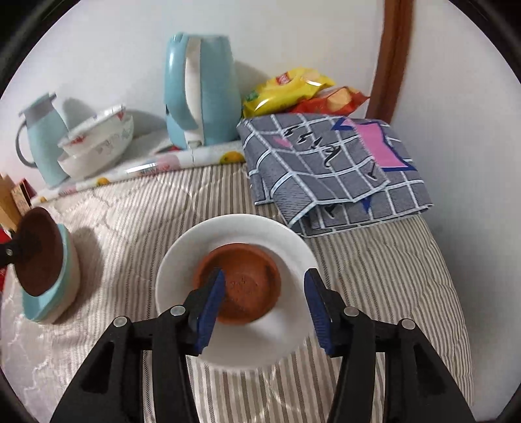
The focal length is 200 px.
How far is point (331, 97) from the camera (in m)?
0.28
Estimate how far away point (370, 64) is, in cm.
33.7
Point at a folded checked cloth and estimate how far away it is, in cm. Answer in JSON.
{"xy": [332, 176], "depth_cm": 24.1}
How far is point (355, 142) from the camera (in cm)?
25.5
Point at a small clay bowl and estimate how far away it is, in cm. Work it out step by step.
Location: (239, 286)
Endpoints: (215, 249), (264, 315)
Apparent span = √((264 − 215)² + (315 − 249)²) = 82 px
Actual span ≈ 6.6 cm
Depth = focal length × actual span ÷ apparent span = 200 × 6.6 ÷ 82 = 16.1 cm
